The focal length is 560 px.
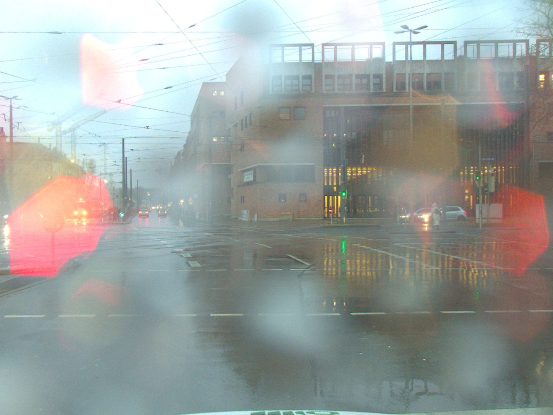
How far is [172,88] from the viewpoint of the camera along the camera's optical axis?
21.0 meters

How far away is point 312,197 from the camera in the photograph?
66.7 metres

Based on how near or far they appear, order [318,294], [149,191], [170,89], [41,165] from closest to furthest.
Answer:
[318,294] → [41,165] → [170,89] → [149,191]

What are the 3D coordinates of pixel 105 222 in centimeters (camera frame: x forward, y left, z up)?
(5622, 1732, -145)

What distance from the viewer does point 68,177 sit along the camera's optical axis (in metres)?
11.0

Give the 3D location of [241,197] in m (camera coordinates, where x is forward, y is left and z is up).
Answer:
(76.74, 4.88, 1.25)

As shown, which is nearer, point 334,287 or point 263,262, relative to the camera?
point 334,287

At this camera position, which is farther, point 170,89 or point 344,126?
point 344,126

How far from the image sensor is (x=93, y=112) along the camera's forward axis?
36.3ft

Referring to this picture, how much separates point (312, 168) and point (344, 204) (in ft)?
36.3

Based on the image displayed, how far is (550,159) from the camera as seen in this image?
66075 mm

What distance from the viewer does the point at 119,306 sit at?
847cm

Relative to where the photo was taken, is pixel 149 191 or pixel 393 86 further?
pixel 393 86

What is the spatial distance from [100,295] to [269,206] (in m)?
57.2

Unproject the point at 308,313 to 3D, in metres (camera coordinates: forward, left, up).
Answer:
(7.98, -0.45, -1.44)

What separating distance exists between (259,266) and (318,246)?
7.69 metres

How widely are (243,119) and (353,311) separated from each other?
67137 millimetres

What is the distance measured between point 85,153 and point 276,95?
58.1 metres

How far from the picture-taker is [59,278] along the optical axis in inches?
474

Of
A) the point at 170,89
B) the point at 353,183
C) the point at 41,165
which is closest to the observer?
the point at 41,165

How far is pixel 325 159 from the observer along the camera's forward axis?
221 feet

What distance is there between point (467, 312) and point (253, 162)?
61.2 metres

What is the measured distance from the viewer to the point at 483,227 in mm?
37024
